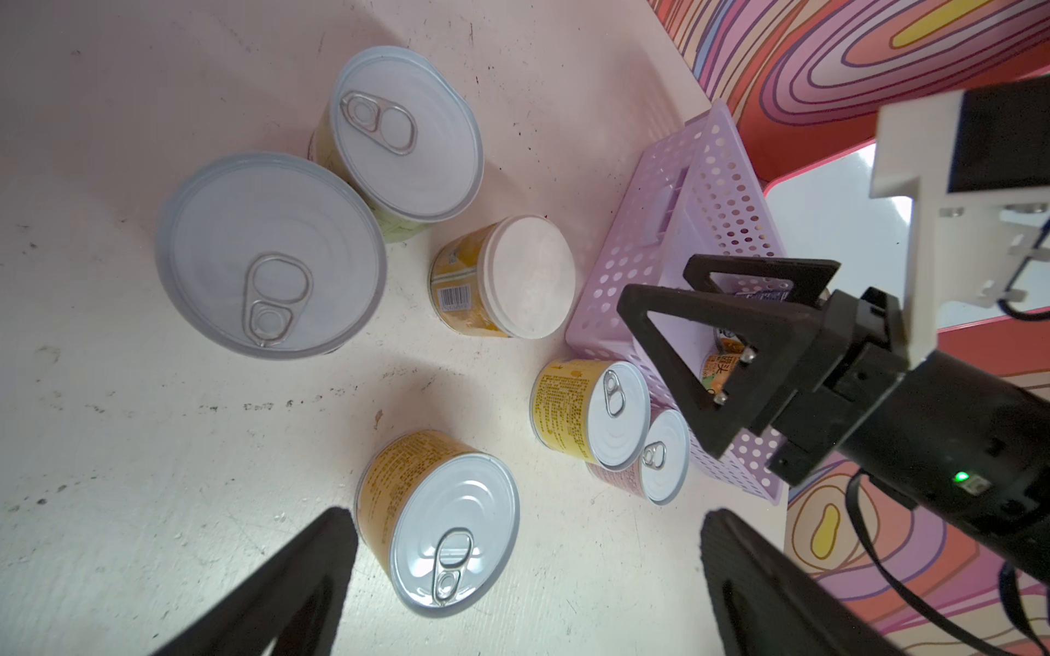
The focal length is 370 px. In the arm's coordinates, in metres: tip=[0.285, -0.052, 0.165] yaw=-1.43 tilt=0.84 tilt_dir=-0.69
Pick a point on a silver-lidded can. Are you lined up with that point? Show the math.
Silver-lidded can: pixel (435, 499)
Going straight down, the gripper lands at: (358, 427)
Offset right in the image: about 0.021 m
Offset up in the image: about -0.026 m
Image right, in the arm's axes = (cos(yaw), sin(yaw)) = (cos(-1.43), sin(-1.43)) = (0.140, -0.990)
Image up, in the arm's axes = (-sin(yaw), cos(yaw)) = (0.990, 0.140)
Move = offset right * image right + offset up * image up = 0.021 * (0.140, -0.990) + (-0.026) * (0.990, 0.140) = (-0.023, -0.024) m
Target = tip + move = (0.285, -0.052) + (-0.023, -0.024) = (0.262, -0.076) m
Distance to move = sqrt((-0.023)^2 + (-0.024)^2) = 0.033 m
Lined up (within 0.02 m)? 0.033 >= 0.02, so no
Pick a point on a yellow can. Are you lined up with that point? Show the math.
Yellow can: pixel (588, 404)
Going straight down, the gripper lands at: (358, 427)
Offset right in the image: about 0.130 m
Offset up in the image: about 0.007 m
Image right, in the arm's axes = (cos(yaw), sin(yaw)) = (cos(-1.43), sin(-1.43)) = (0.140, -0.990)
Image up, in the arm's axes = (-sin(yaw), cos(yaw)) = (0.990, 0.140)
Move = offset right * image right + offset up * image up = 0.130 * (0.140, -0.990) + 0.007 * (0.990, 0.140) = (0.025, -0.128) m
Target = tip + move = (0.285, -0.052) + (0.025, -0.128) = (0.310, -0.180) m
Distance to move = sqrt(0.025^2 + (-0.128)^2) = 0.130 m
Lined up (within 0.02 m)? 0.130 >= 0.02, so no
